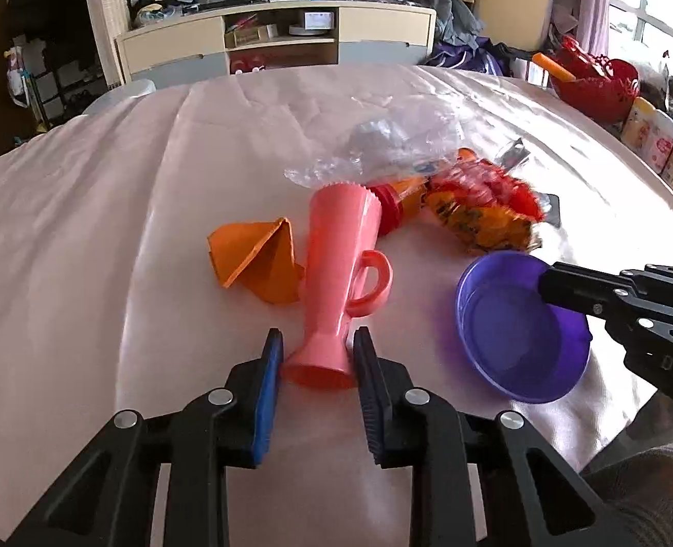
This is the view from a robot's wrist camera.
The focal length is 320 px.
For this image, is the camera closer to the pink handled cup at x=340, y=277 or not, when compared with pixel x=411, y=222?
Yes.
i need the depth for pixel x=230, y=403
Pixel x=230, y=403 lies at roughly 73mm from the camera.
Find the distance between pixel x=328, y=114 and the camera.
The range from the camera to pixel x=328, y=114 is 274mm.
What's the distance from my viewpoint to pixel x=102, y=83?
From the look of it, pixel x=102, y=83 is 1131mm from the camera.
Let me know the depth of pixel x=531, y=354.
In this image, the depth of pixel x=531, y=354 is roughly 126mm.
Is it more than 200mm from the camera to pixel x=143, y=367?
No.
